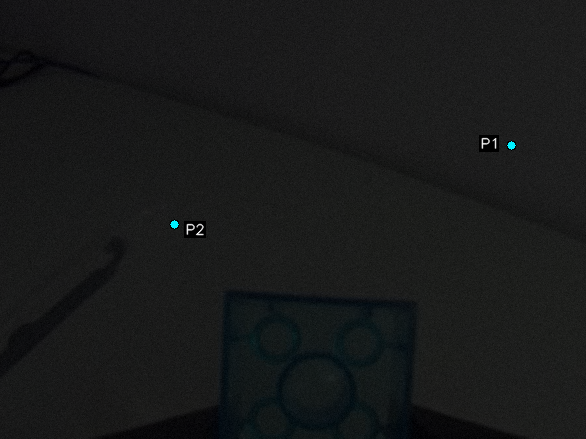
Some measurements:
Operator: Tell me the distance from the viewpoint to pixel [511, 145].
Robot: 49.9 cm.
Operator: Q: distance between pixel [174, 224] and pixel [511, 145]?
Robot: 34.3 cm.
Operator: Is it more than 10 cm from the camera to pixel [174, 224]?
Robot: Yes.
